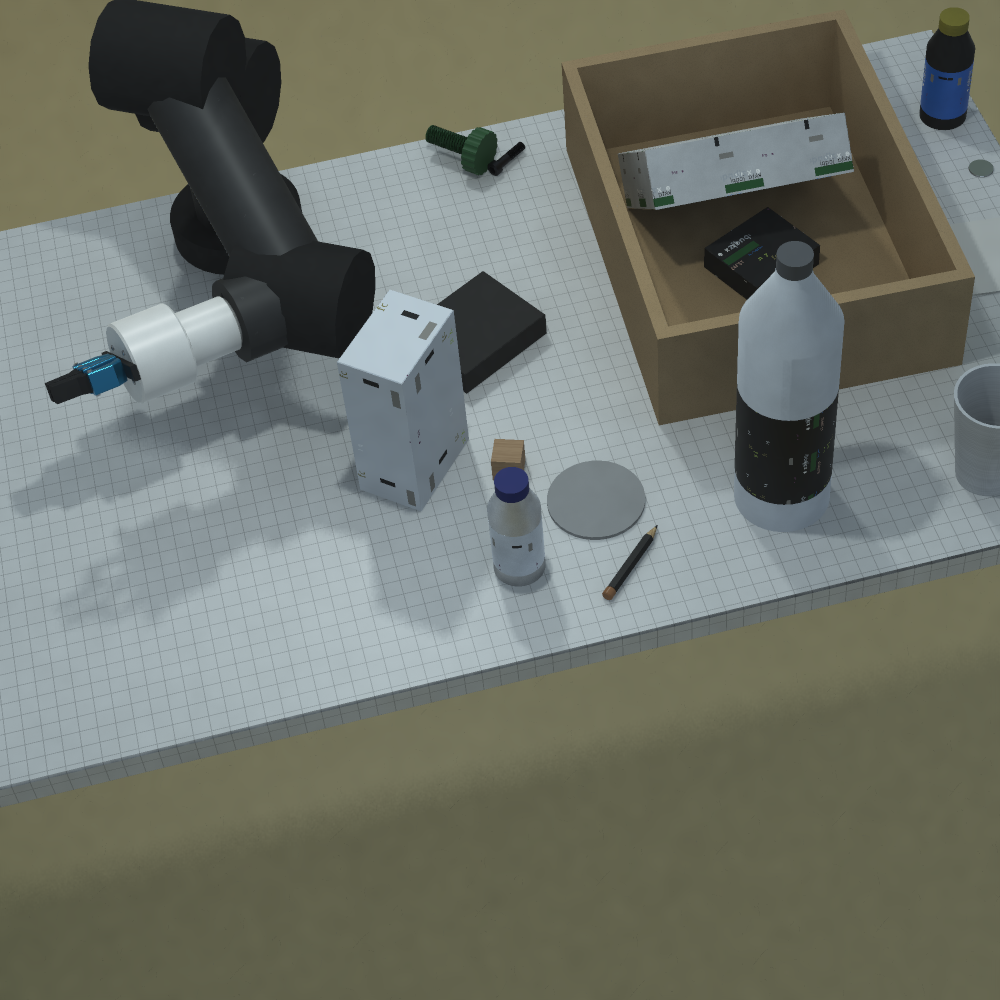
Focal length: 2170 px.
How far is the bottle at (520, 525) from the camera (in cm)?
192.0
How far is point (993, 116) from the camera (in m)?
3.46
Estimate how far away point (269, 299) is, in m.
1.96
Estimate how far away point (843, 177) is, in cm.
225.3
